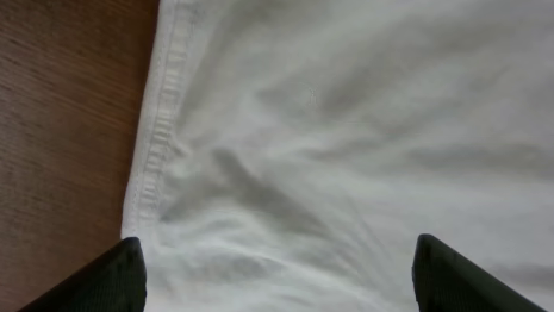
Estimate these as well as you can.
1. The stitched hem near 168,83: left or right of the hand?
Left
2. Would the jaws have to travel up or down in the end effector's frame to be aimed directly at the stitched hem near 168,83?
Up
